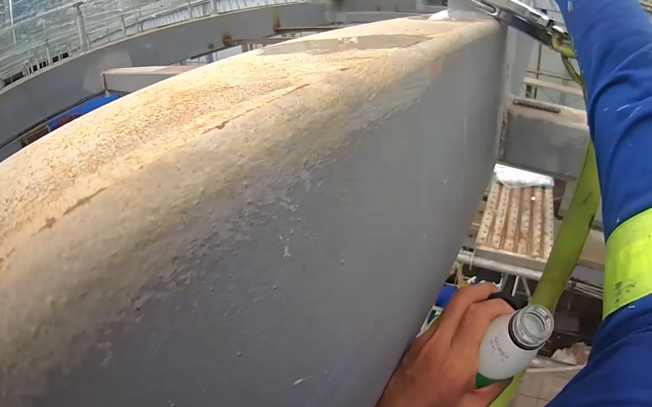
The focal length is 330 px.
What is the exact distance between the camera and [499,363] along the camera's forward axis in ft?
0.616

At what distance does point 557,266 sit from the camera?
387mm

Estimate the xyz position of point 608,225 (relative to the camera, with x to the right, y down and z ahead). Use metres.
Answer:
(0.178, 0.020, 0.153)

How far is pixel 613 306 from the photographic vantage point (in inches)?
5.32

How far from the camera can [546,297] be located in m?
0.407

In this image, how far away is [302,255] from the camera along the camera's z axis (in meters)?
0.093

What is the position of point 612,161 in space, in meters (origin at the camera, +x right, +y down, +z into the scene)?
(0.181, -0.022, 0.150)

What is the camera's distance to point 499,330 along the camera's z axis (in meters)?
0.198

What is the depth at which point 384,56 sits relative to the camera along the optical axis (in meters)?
0.112

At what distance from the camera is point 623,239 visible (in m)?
0.136

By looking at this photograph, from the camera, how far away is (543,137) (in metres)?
0.438
